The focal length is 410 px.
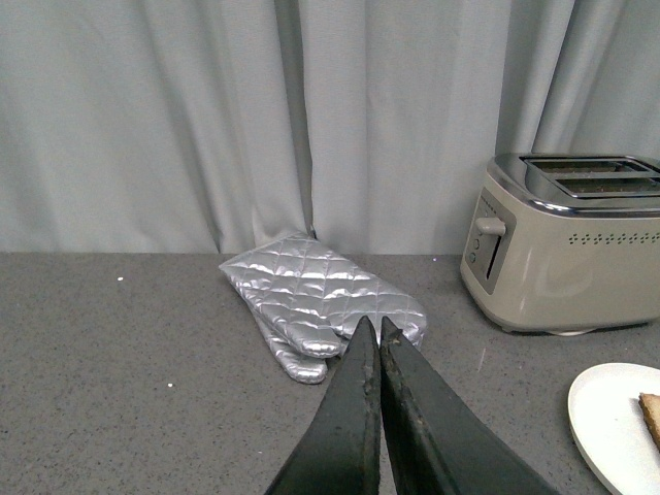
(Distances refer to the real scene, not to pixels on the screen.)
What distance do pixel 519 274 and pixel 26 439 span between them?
528 millimetres

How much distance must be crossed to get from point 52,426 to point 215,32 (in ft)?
1.52

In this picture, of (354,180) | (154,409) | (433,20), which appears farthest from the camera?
(354,180)

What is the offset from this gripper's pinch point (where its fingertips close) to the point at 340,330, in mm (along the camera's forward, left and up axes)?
(367, -2, -69)

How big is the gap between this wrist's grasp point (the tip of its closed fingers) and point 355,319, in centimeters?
38.0

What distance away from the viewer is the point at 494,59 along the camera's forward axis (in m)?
0.50

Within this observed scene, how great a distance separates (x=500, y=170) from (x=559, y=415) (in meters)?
0.28

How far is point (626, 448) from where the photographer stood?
385 mm

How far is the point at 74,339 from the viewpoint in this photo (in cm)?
49.1

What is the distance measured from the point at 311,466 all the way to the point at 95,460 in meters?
0.40

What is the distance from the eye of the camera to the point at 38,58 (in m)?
0.50

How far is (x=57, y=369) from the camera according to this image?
45.1 cm

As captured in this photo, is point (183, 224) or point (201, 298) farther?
point (183, 224)

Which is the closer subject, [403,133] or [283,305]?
[283,305]

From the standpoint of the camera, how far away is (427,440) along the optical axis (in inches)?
2.47

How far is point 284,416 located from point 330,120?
0.36 m

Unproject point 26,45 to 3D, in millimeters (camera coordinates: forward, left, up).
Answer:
(493, 366, 251)

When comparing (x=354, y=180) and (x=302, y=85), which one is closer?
(x=302, y=85)

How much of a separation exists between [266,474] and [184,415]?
0.353 feet

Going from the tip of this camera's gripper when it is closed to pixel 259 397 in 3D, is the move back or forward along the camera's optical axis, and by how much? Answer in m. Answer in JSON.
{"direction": "forward", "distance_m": 0.327}

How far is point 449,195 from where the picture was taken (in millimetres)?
607

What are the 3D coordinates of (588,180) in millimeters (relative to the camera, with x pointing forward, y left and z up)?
(481, -305, 86)

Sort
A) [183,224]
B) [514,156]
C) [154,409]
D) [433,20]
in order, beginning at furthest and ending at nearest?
1. [183,224]
2. [514,156]
3. [433,20]
4. [154,409]

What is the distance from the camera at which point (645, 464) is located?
37.1 centimetres

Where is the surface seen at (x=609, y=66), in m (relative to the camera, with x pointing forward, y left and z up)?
(0.564, -0.388, 0.259)

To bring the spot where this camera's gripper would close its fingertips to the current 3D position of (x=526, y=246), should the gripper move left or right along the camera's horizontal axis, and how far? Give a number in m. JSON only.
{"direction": "right", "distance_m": 0.205}

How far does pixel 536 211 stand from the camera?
16.82 inches
